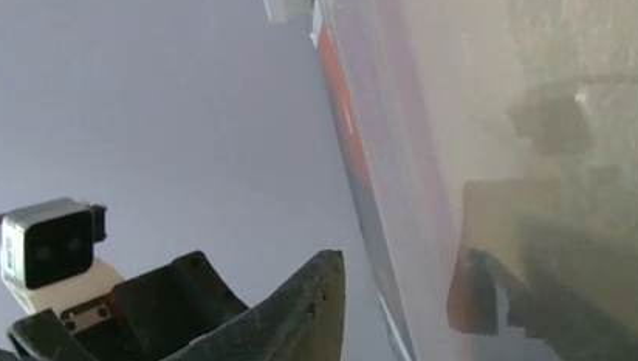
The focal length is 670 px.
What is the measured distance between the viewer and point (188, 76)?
0.821 m

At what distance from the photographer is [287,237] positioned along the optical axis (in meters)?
0.844

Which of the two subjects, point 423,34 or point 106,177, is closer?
point 423,34

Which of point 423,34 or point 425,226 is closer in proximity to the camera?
point 423,34

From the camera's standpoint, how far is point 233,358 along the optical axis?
0.087 m

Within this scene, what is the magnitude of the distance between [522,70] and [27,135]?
806 millimetres

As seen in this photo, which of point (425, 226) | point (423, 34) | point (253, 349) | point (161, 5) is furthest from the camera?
point (161, 5)

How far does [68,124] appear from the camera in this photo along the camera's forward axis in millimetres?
826

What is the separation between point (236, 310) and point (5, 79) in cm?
54.4

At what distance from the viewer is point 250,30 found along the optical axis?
0.814 meters

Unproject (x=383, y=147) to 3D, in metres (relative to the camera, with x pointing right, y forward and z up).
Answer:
(0.022, 0.225, 0.011)

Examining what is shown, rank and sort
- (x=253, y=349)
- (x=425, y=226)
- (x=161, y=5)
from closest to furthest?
(x=253, y=349)
(x=425, y=226)
(x=161, y=5)

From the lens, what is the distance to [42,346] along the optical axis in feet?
1.176

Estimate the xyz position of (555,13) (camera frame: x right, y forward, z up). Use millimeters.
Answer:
(33, 90, 24)

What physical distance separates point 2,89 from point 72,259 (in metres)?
0.484

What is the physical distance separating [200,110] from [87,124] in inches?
5.11

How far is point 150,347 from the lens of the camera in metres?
0.408

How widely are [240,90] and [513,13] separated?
2.397ft

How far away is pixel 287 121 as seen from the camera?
0.828 meters

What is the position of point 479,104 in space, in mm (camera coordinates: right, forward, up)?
(35, 144, 17)

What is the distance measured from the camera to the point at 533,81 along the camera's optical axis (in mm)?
107

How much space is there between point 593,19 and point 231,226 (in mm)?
779
